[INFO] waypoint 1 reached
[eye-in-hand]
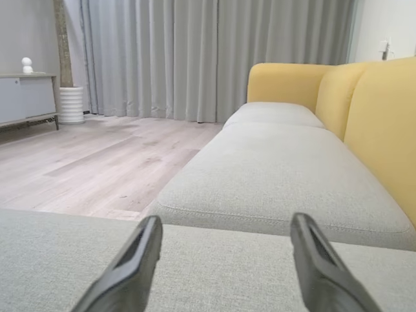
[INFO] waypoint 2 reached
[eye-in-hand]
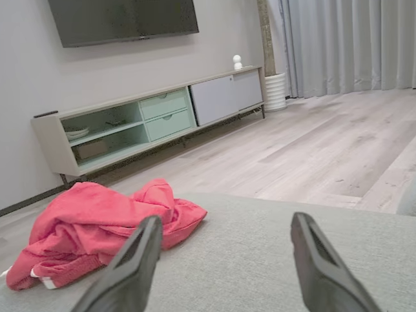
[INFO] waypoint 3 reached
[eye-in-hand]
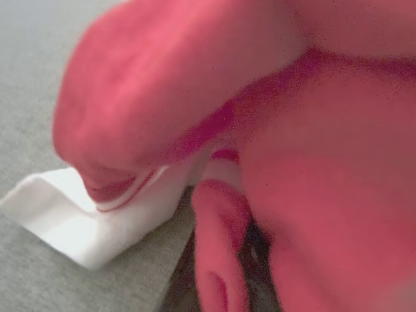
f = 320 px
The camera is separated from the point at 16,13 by 0.32 metres.
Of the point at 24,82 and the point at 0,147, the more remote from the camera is the point at 24,82.
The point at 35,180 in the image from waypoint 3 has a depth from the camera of 0.11 metres.
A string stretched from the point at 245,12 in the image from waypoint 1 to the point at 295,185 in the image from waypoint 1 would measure 3.22 metres.
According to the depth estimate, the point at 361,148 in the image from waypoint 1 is 1.19 metres from the camera.
